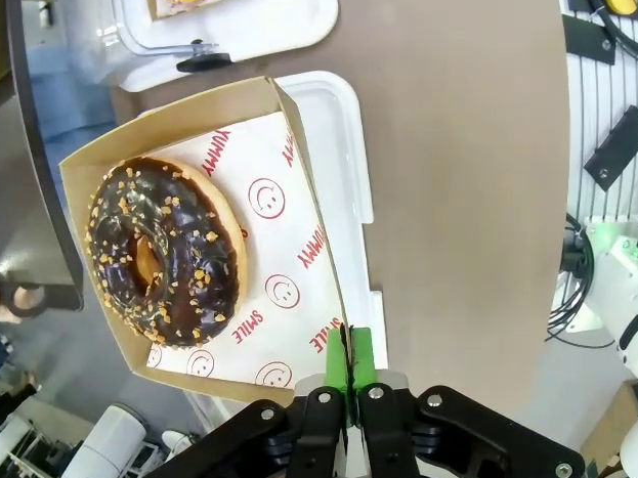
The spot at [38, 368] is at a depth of 272.3 centimeters.
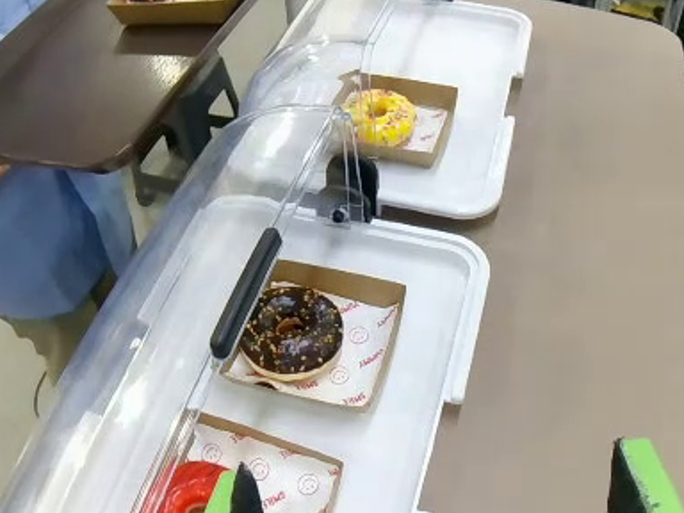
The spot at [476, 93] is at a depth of 80.8 centimeters.
